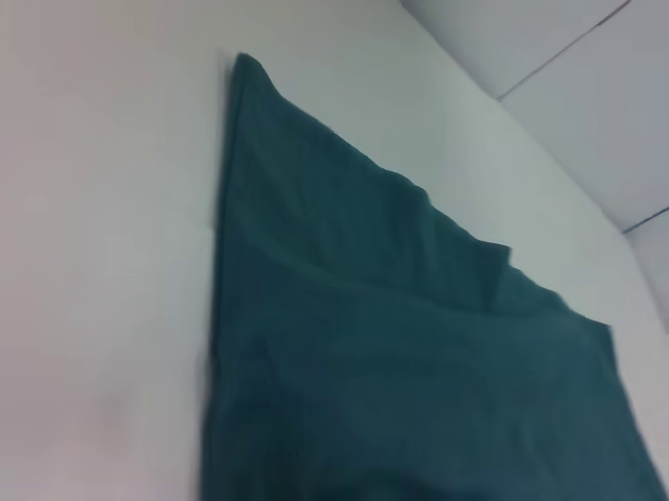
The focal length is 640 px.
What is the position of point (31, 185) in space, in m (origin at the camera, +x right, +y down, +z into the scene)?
(-0.116, -0.027, 0.252)

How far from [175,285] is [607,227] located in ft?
2.92

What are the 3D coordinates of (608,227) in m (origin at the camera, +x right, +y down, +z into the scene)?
(0.444, -0.044, 1.014)

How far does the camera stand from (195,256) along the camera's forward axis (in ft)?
0.98

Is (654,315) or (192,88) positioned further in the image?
(654,315)

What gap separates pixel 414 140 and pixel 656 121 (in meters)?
0.52

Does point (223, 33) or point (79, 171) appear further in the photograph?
point (223, 33)

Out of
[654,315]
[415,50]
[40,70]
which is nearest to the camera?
[40,70]

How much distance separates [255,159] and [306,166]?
0.142ft

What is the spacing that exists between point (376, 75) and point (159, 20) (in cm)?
26.5

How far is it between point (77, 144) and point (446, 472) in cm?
25.3

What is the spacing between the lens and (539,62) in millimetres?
844

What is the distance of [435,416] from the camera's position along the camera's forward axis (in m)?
0.37

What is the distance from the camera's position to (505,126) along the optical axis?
0.85m

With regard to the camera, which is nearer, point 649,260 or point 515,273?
point 515,273

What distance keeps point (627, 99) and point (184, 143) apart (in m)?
0.76

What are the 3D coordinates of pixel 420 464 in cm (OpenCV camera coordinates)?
(4.9, 11.1, 33.8)

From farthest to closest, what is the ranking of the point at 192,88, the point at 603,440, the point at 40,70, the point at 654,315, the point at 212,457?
the point at 654,315, the point at 603,440, the point at 192,88, the point at 40,70, the point at 212,457

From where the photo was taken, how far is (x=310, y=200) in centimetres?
39.2

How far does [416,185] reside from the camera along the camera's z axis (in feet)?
1.66

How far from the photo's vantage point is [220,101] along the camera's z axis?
1.257ft

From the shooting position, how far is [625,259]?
99.2 cm

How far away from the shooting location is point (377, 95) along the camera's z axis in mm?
576
